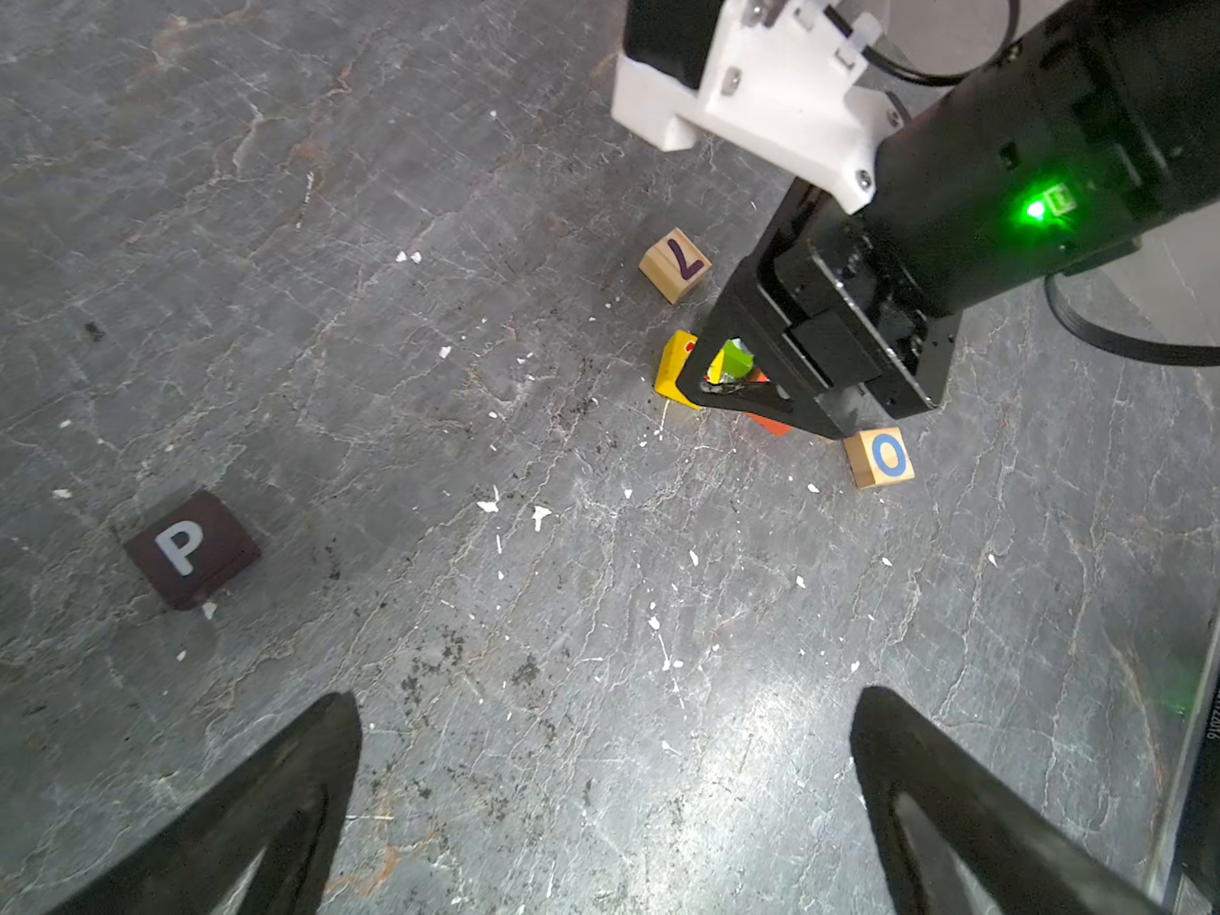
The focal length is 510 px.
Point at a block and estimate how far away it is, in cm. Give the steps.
Location: (676, 264)
Edges: (655, 244), (693, 286)
Size in the image = √((693 - 655)² + (286 - 244)²) = 57 px
Actual size ≈ 3.1 cm
Depth = focal length × actual size / size in the image = 510 × 3.1 / 57 = 27.7 cm
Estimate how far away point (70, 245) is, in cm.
22.1
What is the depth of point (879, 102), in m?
0.168
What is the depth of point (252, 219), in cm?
24.7
